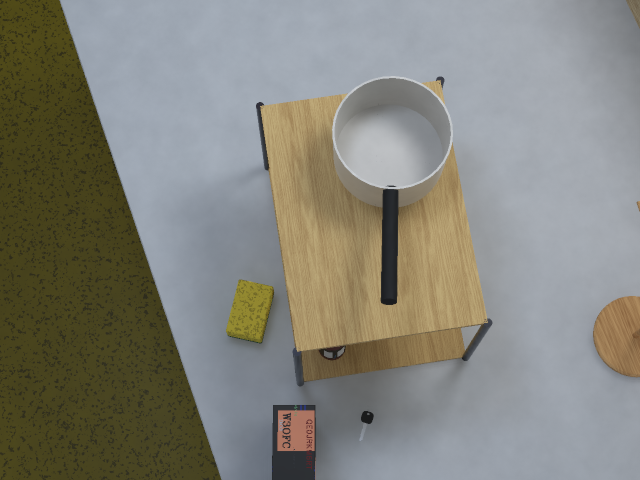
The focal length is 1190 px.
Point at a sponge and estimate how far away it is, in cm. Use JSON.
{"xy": [250, 311], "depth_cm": 193.4}
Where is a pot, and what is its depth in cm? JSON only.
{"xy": [391, 151], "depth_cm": 175.6}
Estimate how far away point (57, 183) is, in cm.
281.8
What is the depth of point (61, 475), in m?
2.63
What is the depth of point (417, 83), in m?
1.69
